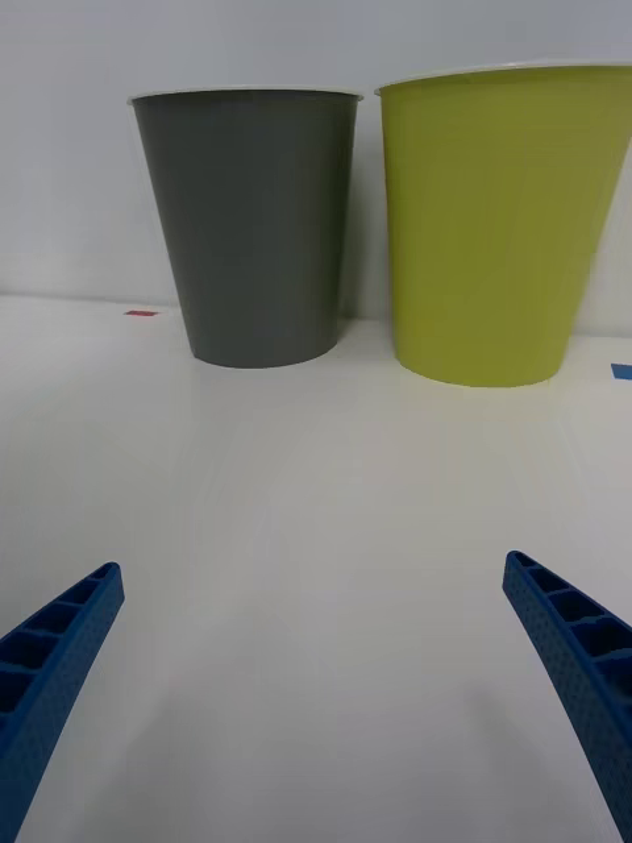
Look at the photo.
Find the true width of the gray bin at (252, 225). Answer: Something like 17.0cm.
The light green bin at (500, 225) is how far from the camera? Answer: The light green bin at (500, 225) sits about 37.9cm away.
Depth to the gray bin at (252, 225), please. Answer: 43.2cm from the camera.
